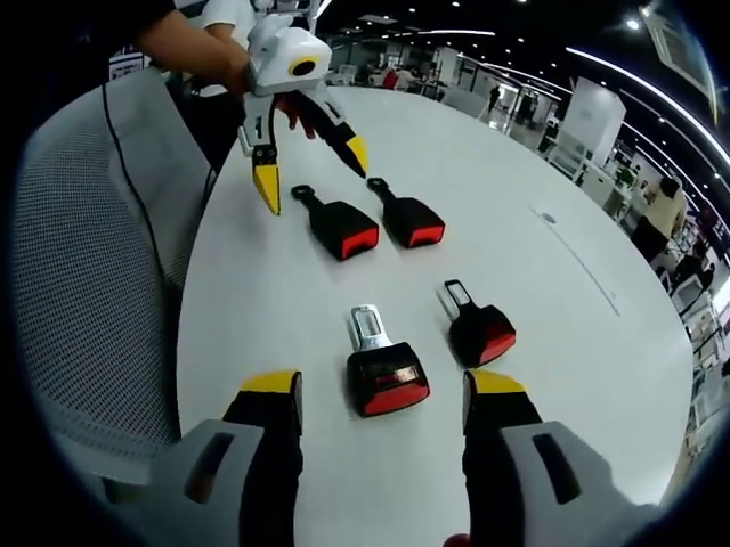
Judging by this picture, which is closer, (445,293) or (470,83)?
(445,293)

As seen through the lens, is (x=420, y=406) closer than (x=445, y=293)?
Yes

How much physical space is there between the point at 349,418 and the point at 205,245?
0.796 ft

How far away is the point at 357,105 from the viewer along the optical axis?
2.726 feet

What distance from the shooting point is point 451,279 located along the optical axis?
0.847ft

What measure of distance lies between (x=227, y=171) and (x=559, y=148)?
421.3 centimetres

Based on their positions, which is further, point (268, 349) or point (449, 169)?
point (449, 169)

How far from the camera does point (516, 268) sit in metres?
0.294

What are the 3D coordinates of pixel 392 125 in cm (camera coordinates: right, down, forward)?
(5.9, -45.0, 65.0)

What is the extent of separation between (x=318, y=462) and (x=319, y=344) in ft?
0.310

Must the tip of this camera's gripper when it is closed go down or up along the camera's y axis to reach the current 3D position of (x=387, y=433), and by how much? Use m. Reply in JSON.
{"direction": "down", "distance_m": 0.054}

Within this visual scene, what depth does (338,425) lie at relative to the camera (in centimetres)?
14.5

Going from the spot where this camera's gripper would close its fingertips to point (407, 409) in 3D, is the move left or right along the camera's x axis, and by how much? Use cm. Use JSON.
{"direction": "right", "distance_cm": 2.1}

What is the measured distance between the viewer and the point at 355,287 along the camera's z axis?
0.762 ft

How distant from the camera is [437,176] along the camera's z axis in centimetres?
44.7

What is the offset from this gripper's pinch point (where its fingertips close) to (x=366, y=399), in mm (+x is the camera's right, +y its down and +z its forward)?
(-9, 22, 17)

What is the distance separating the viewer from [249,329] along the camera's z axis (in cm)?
18.2

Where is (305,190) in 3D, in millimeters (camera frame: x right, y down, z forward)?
(-99, -116, 326)

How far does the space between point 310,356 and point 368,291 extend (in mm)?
84

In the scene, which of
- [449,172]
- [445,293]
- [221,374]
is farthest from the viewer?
[449,172]

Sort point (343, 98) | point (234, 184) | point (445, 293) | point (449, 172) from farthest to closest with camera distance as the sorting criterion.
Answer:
point (343, 98) → point (449, 172) → point (234, 184) → point (445, 293)

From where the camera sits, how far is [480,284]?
262 mm

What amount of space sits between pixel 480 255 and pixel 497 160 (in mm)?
520

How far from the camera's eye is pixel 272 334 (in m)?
0.184

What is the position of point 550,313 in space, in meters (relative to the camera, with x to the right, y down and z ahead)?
(0.226, 0.055, 0.247)

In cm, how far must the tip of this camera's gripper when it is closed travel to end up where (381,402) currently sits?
3.2

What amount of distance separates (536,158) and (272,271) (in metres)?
1.142
